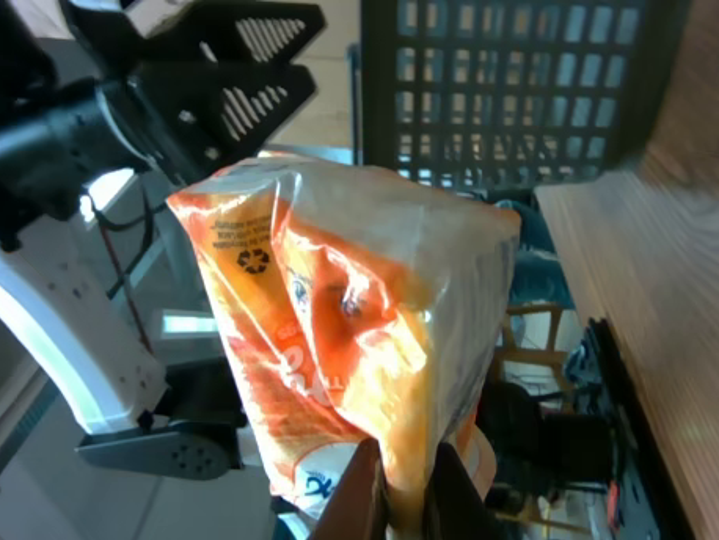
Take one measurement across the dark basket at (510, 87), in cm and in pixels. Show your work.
Physical size ≈ 27.1 cm
Opposite edges: (360, 94), (661, 94)
Apparent size = 661 - 360 = 301 px
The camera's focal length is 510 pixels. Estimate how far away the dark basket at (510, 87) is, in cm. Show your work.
Distance = focal length · physical size / apparent size = 510 · 27.1 / 301 = 45.9 cm
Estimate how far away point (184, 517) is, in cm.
269.0
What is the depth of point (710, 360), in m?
0.37
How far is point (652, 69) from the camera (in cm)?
44.2
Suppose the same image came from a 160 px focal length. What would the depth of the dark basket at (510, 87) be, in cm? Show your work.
Distance = focal length · physical size / apparent size = 160 · 27.1 / 301 = 14.4 cm
